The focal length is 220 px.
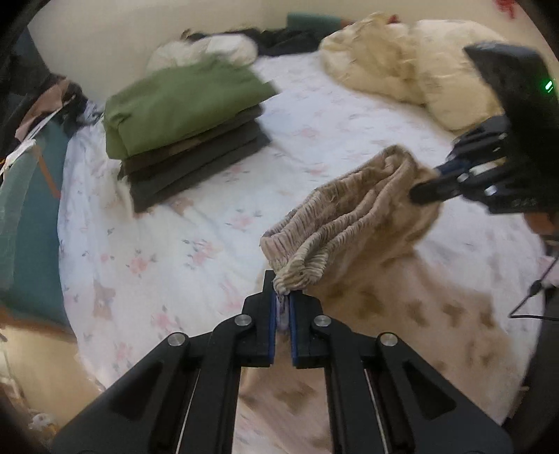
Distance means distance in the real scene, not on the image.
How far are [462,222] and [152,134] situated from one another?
0.530 m

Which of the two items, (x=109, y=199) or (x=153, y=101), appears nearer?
(x=153, y=101)

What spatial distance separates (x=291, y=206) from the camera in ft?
1.041

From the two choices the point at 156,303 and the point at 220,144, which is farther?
the point at 220,144

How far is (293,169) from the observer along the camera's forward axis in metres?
0.359

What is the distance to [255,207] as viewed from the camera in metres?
0.318

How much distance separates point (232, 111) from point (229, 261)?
0.243 meters

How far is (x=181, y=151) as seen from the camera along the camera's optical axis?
31.2 cm

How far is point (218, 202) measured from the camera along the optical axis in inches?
12.72

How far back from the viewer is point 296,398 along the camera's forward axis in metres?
0.178

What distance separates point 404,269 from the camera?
0.251 meters

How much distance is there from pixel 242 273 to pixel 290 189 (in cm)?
15.0

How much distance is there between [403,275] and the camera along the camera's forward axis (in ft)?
0.813

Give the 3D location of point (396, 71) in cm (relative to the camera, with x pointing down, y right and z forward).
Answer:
(-46.4, 35.1, 46.0)

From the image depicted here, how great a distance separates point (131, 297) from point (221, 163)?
26.8cm

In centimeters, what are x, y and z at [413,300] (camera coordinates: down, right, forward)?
(10.0, 17.4, 23.2)

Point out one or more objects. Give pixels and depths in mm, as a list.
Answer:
- bedsheet (182, 244): 283 mm

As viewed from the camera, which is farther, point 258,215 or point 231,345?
point 258,215
